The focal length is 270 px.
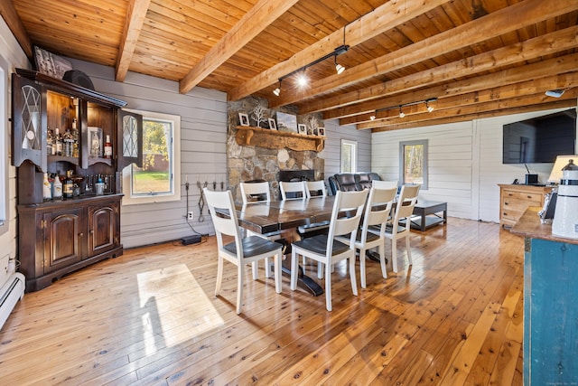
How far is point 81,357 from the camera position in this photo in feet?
5.45

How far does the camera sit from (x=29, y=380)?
1.48 meters

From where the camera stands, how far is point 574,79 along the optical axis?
362cm

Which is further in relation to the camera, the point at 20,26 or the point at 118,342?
the point at 20,26

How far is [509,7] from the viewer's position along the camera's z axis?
90.2 inches

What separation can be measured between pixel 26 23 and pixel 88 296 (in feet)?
8.85

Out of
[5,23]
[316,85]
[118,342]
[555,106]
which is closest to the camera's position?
[118,342]

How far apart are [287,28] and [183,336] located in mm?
2922

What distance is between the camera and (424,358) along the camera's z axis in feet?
5.47

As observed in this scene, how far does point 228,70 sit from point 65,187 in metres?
2.52

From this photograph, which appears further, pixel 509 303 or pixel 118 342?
pixel 509 303

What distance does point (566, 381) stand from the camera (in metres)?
1.24

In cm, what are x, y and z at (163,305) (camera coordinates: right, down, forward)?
(-109, 97, 230)

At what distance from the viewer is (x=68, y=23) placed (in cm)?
260

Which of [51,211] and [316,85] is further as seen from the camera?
[316,85]

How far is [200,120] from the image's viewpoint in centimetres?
452

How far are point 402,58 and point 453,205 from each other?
16.1 feet

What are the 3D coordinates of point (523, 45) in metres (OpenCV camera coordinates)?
(2.55, -1.60, 2.89)

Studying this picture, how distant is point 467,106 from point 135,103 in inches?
249

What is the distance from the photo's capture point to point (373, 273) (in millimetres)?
3031

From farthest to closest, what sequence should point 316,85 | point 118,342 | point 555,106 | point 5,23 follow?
point 555,106 → point 316,85 → point 5,23 → point 118,342

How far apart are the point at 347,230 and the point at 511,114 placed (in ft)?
18.8

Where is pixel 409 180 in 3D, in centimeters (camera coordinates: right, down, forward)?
(341, -36, 753)
